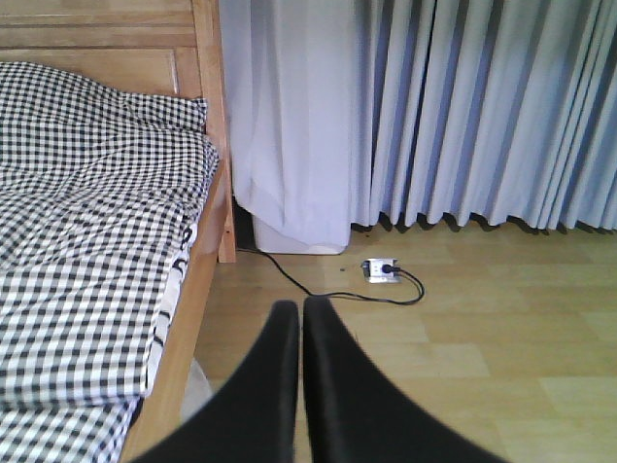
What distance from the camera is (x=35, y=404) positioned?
2.030 ft

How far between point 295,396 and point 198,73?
4.642 feet

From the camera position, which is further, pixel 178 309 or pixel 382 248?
pixel 382 248

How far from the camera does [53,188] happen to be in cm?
102.9

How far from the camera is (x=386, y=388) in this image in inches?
3.19

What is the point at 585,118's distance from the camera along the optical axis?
1667 mm

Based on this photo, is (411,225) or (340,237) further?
(411,225)

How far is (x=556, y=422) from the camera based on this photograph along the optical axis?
1207 millimetres

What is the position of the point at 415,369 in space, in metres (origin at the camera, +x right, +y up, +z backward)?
(0.291, -0.374, -1.340)

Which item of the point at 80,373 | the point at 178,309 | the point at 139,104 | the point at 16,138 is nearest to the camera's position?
the point at 80,373

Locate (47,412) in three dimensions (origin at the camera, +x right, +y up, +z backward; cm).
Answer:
(-33.2, -23.0, -62.0)

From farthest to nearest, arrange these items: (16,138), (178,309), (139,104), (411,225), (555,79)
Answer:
(411,225) > (555,79) > (139,104) > (16,138) > (178,309)

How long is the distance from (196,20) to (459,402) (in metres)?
1.22

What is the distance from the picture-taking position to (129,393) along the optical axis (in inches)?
24.74

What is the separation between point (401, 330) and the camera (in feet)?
4.81

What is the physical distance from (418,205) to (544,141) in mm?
494

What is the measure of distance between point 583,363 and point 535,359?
12.8 centimetres

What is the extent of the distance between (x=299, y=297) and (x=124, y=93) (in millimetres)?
816

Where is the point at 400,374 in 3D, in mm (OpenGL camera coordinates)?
(248, -384, -1321)

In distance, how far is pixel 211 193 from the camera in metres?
1.29

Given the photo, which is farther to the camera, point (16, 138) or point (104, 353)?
point (16, 138)

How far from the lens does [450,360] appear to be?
1370 mm

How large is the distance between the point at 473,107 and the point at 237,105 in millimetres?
828
